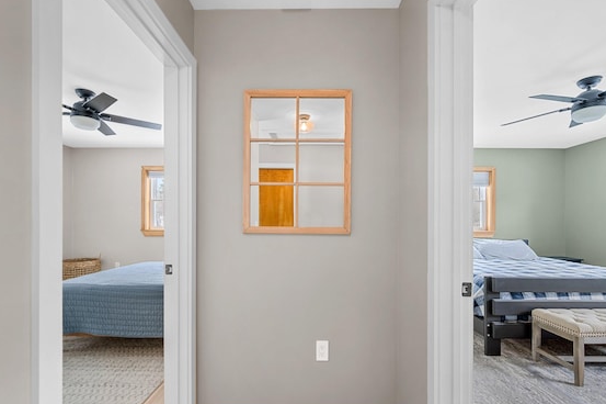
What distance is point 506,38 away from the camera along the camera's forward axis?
257cm

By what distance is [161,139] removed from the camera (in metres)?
5.60

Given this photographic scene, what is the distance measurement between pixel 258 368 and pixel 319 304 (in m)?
0.51

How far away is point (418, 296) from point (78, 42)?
9.07ft

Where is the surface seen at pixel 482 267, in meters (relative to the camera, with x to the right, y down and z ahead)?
(2.09, 0.76, 4.31)

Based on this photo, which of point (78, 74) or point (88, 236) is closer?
point (78, 74)

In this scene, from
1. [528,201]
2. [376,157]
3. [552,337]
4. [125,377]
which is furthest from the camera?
[528,201]

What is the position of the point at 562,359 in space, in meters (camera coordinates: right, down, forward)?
(2.11, 1.28, 2.99)

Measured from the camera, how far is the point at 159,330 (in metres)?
3.15

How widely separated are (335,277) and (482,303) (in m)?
2.01

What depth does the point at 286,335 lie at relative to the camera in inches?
84.2

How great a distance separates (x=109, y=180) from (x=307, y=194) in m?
5.23

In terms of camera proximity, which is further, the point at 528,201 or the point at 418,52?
the point at 528,201

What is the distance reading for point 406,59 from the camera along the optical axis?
201 centimetres

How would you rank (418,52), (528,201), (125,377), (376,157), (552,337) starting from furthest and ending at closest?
(528,201)
(552,337)
(125,377)
(376,157)
(418,52)

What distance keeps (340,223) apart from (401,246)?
367mm

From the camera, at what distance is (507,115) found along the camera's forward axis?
431cm

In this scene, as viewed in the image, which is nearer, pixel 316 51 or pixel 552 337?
pixel 316 51

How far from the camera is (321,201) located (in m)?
2.17

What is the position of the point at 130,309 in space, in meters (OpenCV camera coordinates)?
(-1.50, 0.93, 3.21)

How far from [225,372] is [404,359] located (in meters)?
1.02

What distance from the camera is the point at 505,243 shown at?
534cm

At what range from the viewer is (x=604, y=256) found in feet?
17.8
